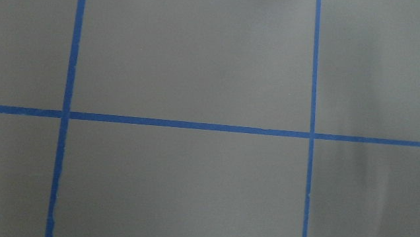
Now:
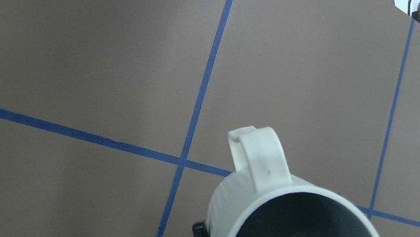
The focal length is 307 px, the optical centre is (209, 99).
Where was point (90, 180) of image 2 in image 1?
[261, 160]
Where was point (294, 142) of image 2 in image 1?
[394, 102]
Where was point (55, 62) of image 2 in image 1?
[221, 82]
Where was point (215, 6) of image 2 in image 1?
[313, 11]
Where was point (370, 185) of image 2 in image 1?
out of view
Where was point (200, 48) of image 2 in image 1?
[310, 46]
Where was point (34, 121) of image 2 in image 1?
[218, 126]
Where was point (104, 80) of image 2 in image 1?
[253, 87]
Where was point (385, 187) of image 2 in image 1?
out of view
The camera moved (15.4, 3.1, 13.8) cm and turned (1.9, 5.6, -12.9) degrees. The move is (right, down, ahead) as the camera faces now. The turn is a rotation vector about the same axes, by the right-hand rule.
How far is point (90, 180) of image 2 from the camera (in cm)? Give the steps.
Same point in image 1: (261, 160)
Lens distortion: small
Without the rotation = (261, 160) rotated by (-1.9, -5.6, 12.9) degrees = (215, 177)
Shift in x = 215 - 90 = 125 px
Pixels from centre = 215 - 209 = 6 px
Depth = (focal length × move right - pixels from centre × move ahead) / shift = (307 × 15.4 - 6 × 13.8) / 125 = (4727.8 - 82.8) / 125 = 4645 / 125 = 37.2 cm
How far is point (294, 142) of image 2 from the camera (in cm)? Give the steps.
Same point in image 1: (394, 102)
Lens distortion: small
Without the rotation = (394, 102) rotated by (-1.9, -5.6, 12.9) degrees = (350, 148)
Shift in x = 350 - 294 = 56 px
Pixels from centre = 350 - 209 = 141 px
Depth = (focal length × move right - pixels from centre × move ahead) / shift = (307 × 15.4 - 141 × 13.8) / 56 = (4727.8 - 1945.8) / 56 = 2782 / 56 = 49.7 cm
